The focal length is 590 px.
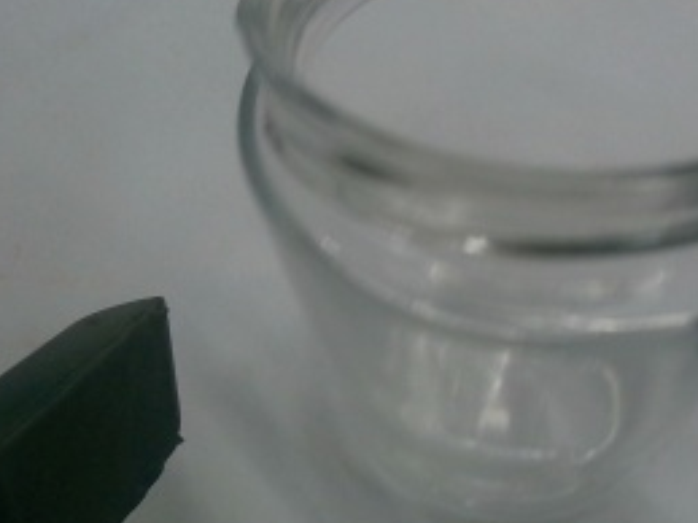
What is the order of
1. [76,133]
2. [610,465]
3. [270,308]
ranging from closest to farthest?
[610,465] < [270,308] < [76,133]

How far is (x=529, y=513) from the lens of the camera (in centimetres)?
12.6

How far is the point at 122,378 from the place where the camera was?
7.6 centimetres

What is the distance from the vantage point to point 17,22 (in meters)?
0.284

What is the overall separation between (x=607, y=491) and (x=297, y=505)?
0.235 feet

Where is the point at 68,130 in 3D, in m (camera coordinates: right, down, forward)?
(-0.104, -0.049, 0.233)

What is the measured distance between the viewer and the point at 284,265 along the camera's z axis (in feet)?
0.591

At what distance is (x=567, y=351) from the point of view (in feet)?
0.474

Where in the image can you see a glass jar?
[556, 230]

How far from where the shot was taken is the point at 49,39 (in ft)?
0.896

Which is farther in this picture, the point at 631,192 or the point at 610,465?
the point at 631,192

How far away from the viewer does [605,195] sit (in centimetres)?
17.3

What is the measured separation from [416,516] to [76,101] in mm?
206

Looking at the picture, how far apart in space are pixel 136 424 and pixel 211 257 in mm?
111

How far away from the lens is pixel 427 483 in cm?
13.4

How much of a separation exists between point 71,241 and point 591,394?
16.5cm

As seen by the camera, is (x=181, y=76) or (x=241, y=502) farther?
(x=181, y=76)

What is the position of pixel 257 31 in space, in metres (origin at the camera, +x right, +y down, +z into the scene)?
(-0.037, -0.096, 0.252)
